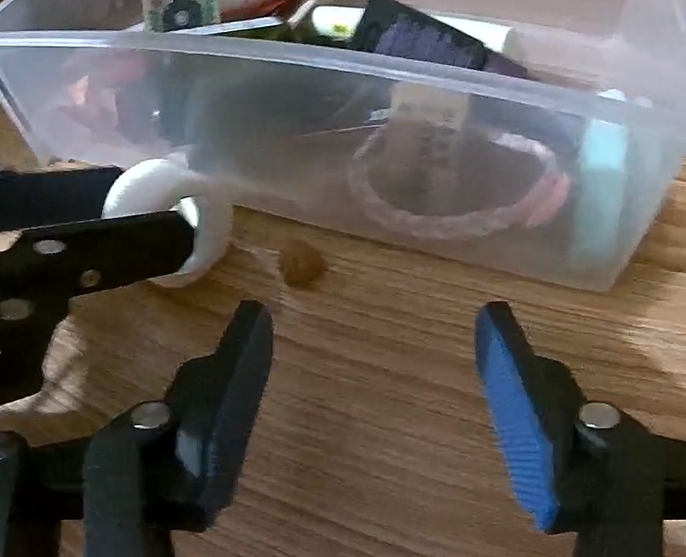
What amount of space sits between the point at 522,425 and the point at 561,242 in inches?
2.69

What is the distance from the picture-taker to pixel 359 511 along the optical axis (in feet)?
0.418

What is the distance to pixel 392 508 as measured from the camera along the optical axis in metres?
0.127

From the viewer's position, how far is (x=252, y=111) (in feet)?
0.448

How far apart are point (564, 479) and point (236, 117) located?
12.3cm

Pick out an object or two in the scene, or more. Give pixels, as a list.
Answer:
- pink band (446, 185)

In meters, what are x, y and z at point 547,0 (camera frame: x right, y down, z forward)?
(0.101, -0.134, 0.215)

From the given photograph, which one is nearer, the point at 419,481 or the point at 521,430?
the point at 521,430

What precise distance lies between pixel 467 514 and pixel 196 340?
9.6 centimetres

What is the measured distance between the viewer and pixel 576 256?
138 mm

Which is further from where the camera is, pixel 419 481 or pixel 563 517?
pixel 419 481

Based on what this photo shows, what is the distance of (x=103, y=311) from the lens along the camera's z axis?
0.172 meters

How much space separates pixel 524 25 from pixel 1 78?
0.251m

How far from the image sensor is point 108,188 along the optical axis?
0.533 feet

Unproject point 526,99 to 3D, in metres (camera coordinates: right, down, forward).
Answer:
(0.038, -0.036, 0.097)

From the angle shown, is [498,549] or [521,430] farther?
[498,549]

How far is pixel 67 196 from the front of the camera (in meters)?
0.154

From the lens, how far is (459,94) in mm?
105
